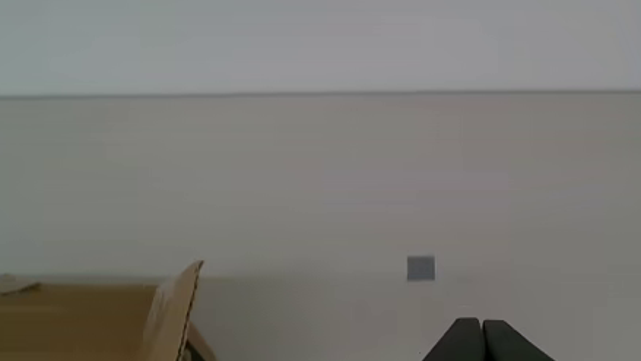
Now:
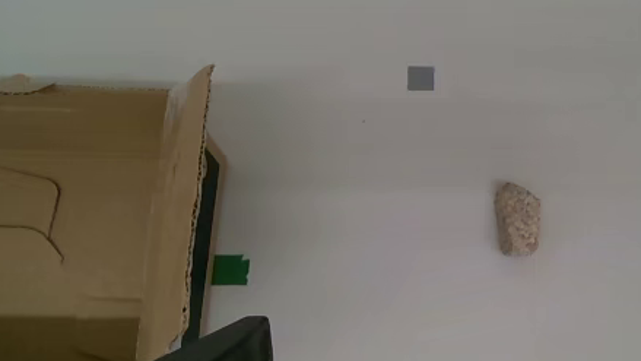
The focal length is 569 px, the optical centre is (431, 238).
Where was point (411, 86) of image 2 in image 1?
[410, 275]
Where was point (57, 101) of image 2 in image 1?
[40, 300]
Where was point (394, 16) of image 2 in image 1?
[392, 208]
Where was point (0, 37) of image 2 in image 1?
[1, 238]
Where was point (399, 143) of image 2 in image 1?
[398, 334]
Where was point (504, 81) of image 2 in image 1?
[504, 266]
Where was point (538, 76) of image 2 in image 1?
[538, 261]
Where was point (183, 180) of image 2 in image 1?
out of view
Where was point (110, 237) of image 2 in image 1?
out of view
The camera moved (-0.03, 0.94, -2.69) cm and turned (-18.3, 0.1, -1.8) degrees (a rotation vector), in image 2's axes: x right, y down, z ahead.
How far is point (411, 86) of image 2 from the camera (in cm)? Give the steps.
In image 1: (410, 275)
Lens distortion: small
Corrected for the turn = (410, 275) rotated by (18.3, -0.1, 1.8) degrees = (410, 89)
Disparity in y = 89 - 86 = 3 px, too small to triangulate
Depth by eye ≈ 52.3 cm
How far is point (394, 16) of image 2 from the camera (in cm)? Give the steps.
In image 1: (392, 208)
Lens distortion: small
Corrected for the turn = (392, 208) rotated by (18.3, -0.1, 1.8) degrees = (392, 15)
Disparity in x = 392 - 394 = -2 px, too small to triangulate
Depth by eye ≈ 54.5 cm
